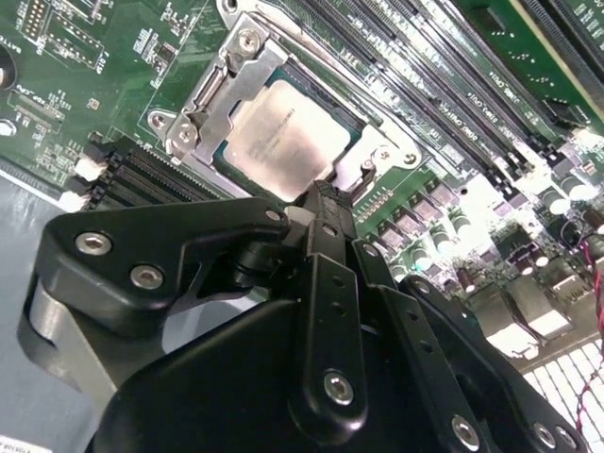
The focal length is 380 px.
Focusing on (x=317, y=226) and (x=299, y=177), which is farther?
(x=299, y=177)

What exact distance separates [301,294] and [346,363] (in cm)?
2.3

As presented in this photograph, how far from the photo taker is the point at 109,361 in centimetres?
6.3

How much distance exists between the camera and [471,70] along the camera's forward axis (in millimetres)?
140

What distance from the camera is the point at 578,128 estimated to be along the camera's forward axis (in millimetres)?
136

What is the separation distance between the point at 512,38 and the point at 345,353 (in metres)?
0.11

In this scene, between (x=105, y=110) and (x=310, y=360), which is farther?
(x=105, y=110)

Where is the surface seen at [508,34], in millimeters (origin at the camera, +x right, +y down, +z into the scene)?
(65, -60, 116)

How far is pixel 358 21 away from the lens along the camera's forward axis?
133 millimetres

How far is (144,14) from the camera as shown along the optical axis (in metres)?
0.14

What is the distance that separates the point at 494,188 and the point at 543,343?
0.283 feet

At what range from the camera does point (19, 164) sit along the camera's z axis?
0.570 feet

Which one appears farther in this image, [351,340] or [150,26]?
[150,26]

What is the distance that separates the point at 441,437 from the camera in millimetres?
62

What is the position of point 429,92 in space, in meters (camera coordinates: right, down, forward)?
(0.051, -0.052, 0.146)

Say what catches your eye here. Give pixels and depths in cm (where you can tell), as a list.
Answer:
- thin wire lever (366, 168)
- cpu cover (220, 90): 14.4 cm

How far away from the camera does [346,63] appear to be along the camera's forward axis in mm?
141

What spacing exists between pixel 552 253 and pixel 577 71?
9.4 centimetres
